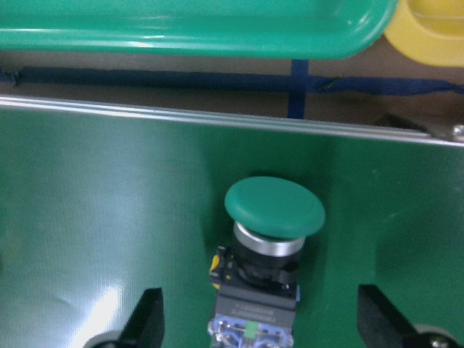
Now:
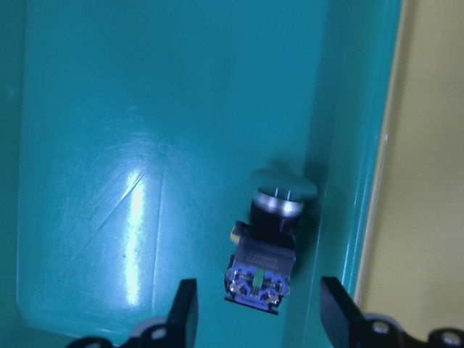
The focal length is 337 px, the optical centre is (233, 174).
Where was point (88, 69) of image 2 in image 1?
out of view
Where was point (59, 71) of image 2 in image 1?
out of view
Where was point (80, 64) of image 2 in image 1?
out of view
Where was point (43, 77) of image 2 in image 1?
out of view
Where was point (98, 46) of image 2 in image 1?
out of view
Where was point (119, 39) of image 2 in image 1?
out of view
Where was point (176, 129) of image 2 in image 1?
out of view
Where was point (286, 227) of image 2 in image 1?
moved
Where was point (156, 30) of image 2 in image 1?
out of view
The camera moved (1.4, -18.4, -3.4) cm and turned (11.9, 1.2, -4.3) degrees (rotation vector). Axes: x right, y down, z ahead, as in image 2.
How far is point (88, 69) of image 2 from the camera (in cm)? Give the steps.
Match in image 1: out of view, so can't triangulate
Estimated depth ≈ 21.9 cm
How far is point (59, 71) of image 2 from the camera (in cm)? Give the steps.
Match in image 1: out of view, so can't triangulate
Estimated depth ≈ 22.1 cm
